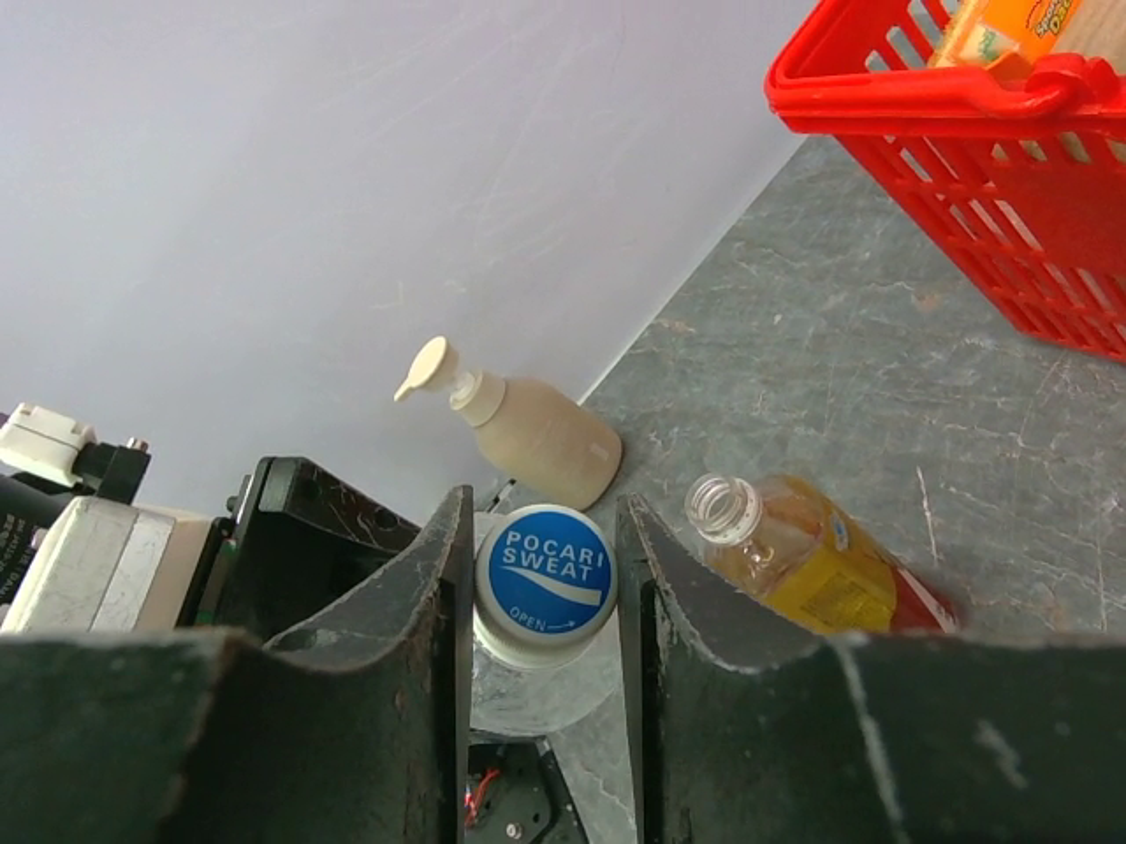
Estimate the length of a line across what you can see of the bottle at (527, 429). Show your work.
Physical span ≈ 20.5 cm
Endpoints: (417, 355), (607, 482)
Span in the image = sqrt((607 - 417)^2 + (482 - 355)^2) = 229 px
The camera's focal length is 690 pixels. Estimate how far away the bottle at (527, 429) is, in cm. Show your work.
Distance from the camera = focal length * physical span / span in the image = 690 * 20.5 / 229 = 61.8 cm
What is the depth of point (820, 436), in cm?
49.8
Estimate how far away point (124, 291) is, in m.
0.617
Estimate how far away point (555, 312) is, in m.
0.765
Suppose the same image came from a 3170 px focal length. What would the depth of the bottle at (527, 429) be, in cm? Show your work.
Distance from the camera = focal length * physical span / span in the image = 3170 * 20.5 / 229 = 283.8 cm
